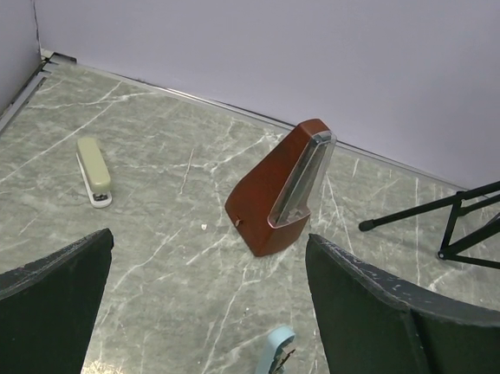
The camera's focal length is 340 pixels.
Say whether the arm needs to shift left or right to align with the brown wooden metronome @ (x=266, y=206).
Right!
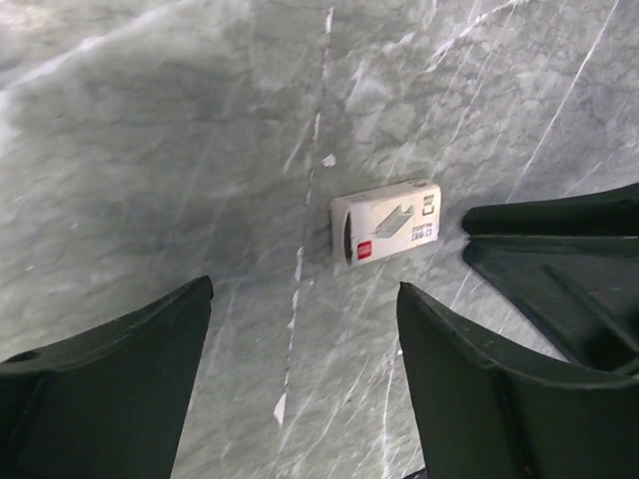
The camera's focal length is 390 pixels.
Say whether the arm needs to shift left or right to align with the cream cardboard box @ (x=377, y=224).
Right!
